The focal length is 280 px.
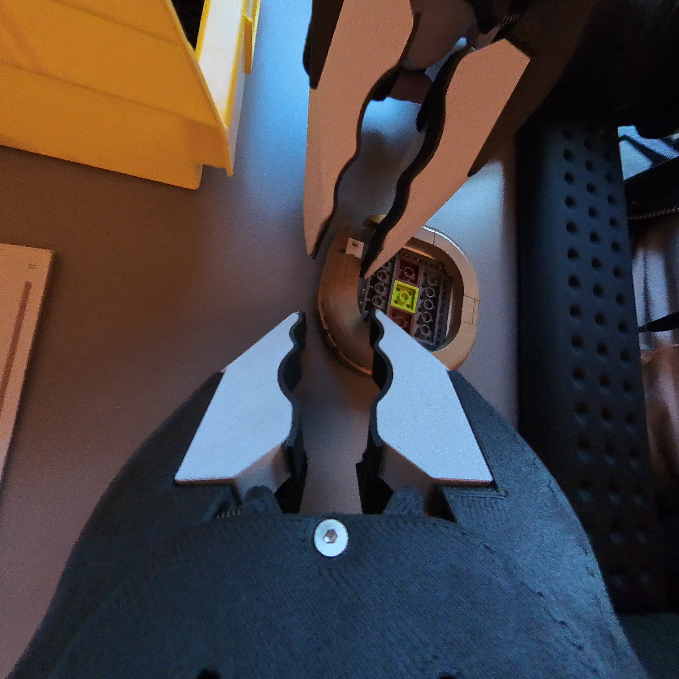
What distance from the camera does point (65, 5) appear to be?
72mm

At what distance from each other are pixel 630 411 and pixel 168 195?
31.1cm

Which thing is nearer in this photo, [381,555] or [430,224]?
[381,555]

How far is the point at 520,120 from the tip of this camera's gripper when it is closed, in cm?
11.0

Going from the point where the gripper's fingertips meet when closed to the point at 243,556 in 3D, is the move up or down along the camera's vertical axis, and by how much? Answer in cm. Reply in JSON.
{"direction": "down", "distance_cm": 5.1}

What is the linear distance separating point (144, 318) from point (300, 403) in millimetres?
84

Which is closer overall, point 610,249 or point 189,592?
point 189,592

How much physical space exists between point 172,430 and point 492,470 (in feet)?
0.260

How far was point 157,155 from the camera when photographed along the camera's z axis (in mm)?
125

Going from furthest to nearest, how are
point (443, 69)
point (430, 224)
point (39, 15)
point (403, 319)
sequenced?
point (430, 224)
point (403, 319)
point (443, 69)
point (39, 15)

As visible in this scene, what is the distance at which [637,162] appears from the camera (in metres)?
0.470

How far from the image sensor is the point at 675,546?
0.648 ft

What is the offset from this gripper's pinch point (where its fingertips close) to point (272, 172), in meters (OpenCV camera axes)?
(-0.039, -0.084, 0.014)

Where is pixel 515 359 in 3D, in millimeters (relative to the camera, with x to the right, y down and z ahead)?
(121, 14, 196)

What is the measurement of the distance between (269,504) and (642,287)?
14.34 inches

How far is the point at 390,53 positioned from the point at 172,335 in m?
0.144

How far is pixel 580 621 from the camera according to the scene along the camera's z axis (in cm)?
4.4

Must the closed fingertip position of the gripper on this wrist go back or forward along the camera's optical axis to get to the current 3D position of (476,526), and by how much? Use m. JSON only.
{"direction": "back", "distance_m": 0.098}

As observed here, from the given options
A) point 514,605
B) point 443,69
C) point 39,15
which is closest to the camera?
point 514,605

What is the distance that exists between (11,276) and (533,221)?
0.301 m

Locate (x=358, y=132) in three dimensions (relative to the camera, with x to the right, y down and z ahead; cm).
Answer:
(0.7, -8.2, 11.3)

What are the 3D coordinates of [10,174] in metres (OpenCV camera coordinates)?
(-0.147, -0.074, 0.128)

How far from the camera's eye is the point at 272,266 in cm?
15.7

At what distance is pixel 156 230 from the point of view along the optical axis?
0.142 metres

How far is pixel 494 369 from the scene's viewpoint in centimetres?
18.9

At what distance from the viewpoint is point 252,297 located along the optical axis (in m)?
0.151
